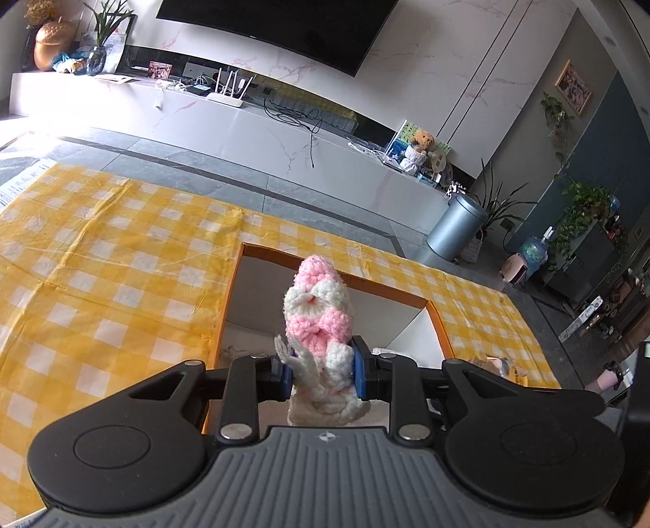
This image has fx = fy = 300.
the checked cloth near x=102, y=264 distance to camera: 29cm
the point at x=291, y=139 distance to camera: 147cm
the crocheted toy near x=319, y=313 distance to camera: 14cm
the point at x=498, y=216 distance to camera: 198cm
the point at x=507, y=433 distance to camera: 5cm
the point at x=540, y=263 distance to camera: 223cm
